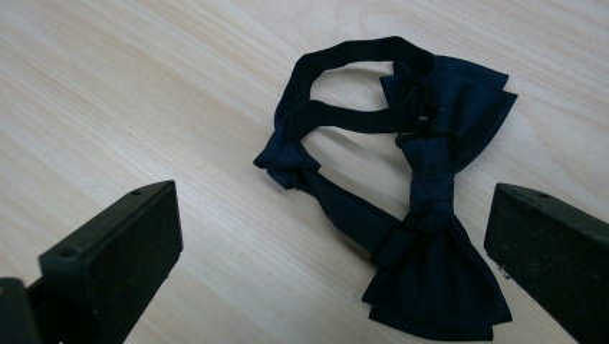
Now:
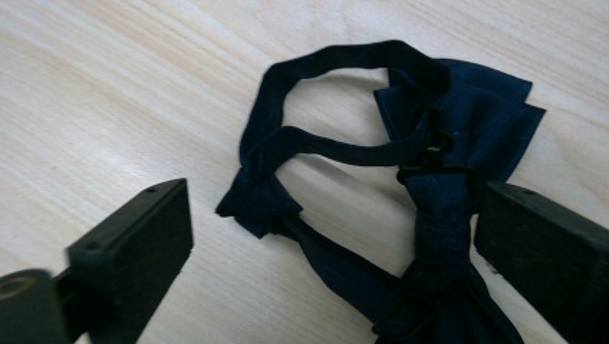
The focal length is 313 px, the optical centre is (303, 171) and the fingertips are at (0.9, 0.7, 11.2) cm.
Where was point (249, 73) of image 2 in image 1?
[284, 65]
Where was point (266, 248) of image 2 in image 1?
[289, 202]
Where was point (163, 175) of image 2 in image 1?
[212, 142]
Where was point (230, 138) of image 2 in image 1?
[267, 115]
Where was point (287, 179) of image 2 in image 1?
[310, 147]
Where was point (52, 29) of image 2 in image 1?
[140, 31]
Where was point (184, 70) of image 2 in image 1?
[235, 62]
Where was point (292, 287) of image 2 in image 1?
[308, 235]
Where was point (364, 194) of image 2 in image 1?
[371, 161]
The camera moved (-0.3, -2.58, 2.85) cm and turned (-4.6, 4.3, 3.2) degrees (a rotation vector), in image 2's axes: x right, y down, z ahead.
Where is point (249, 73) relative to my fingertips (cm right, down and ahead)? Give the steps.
Match in image 1: (284, 65)
Lens distortion: small
Without the rotation = (284, 65) rotated by (4.6, -4.3, -3.2) degrees = (252, 37)
Shift in y = 37 - 73 = -36 px
Pixels from centre = 37 - 171 = -134 px
Depth = (focal length * move down - pixels from centre * move ahead) / shift = (313 * (-2.58) - (-134) * 2.85) / (-36) = (-807.54 - (-381.9)) / (-36) = -425.64 / (-36) = 11.8 cm
Right of the camera = (x - centre x) * depth / focal length = (249 - 303) * 11.8 / 313 = -2.0 cm
Down from the camera = (y - centre y) * depth / focal length = (73 - 171) * 11.8 / 313 = -3.7 cm
From the fingertips = (right, down, depth) - fingertips = (-2.0, -3.7, 11.8) - (0.9, 0.7, 11.2) = (-2.9, -4.4, 0.6) cm
Is that point where the fingertips would close? no
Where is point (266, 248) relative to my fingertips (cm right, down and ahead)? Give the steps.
Match in image 1: (289, 202)
Lens distortion: small
Without the rotation = (289, 202) rotated by (4.6, -4.3, -3.2) degrees = (267, 178)
Shift in y = 178 - 248 = -70 px
Pixels from centre = 178 - 171 = 7 px
Depth = (focal length * move down - pixels from centre * move ahead) / shift = (313 * (-2.58) - 7 * 2.85) / (-70) = (-807.54 - 19.95) / (-70) = -827.49 / (-70) = 11.8 cm
Right of the camera = (x - centre x) * depth / focal length = (266 - 303) * 11.8 / 313 = -1.4 cm
Down from the camera = (y - centre y) * depth / focal length = (248 - 171) * 11.8 / 313 = 2.9 cm
From the fingertips = (right, down, depth) - fingertips = (-1.4, 2.9, 11.8) - (0.9, 0.7, 11.2) = (-2.3, 2.2, 0.6) cm
Is that point where the fingertips would close? no
